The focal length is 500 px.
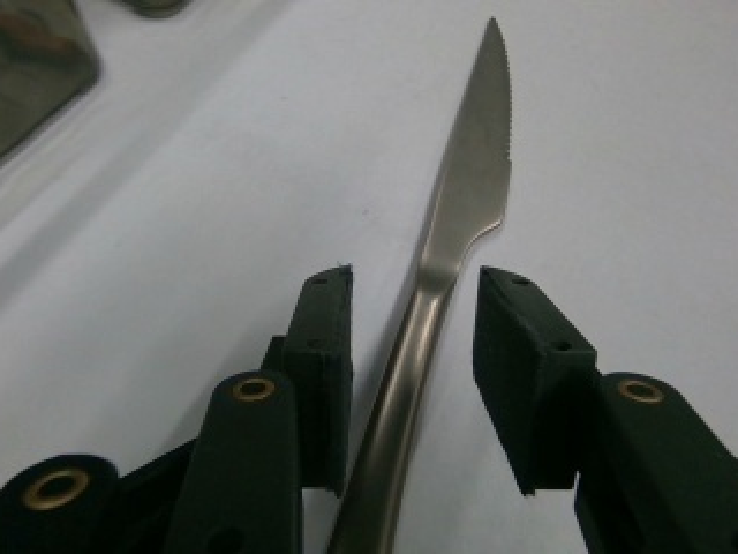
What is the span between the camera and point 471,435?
0.124 m

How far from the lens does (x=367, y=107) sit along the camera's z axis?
6.63 inches

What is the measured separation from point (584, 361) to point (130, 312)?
0.108 metres

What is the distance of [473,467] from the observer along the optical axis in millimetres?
120

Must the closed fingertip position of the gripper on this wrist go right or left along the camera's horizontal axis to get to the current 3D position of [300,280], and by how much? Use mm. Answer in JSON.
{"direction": "left", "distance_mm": 29}

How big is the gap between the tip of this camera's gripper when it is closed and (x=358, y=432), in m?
0.034

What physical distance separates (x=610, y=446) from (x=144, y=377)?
4.06 inches

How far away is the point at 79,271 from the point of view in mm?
132

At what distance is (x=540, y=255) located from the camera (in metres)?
0.149

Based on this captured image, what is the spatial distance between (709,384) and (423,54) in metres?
0.141

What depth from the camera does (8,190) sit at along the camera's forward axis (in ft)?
0.462

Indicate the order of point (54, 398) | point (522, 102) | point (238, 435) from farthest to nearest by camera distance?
point (522, 102) → point (54, 398) → point (238, 435)

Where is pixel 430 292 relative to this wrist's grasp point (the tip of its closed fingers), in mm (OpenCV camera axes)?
(7, -3, 25)

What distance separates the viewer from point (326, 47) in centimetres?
17.9

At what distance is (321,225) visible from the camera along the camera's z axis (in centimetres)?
14.6

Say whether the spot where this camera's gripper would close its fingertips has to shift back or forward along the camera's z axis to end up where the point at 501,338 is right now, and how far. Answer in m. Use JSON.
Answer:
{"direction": "back", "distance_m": 0.027}

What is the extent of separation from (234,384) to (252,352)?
0.059 metres

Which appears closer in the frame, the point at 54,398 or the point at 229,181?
the point at 54,398

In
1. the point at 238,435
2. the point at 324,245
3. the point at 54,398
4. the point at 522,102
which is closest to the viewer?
the point at 238,435

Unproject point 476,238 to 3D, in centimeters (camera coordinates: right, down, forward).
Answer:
(3.2, -1.1, 14.9)

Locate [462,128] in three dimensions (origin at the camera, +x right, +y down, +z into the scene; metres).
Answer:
(0.031, -0.050, 0.168)

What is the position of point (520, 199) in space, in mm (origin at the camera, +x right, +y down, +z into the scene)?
(48, -24, 158)

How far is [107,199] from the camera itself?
0.143 metres

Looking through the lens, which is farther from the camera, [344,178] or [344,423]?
[344,178]

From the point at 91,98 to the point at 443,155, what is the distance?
0.373 ft

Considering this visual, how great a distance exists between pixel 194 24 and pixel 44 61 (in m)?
0.054

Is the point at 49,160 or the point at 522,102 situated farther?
the point at 522,102
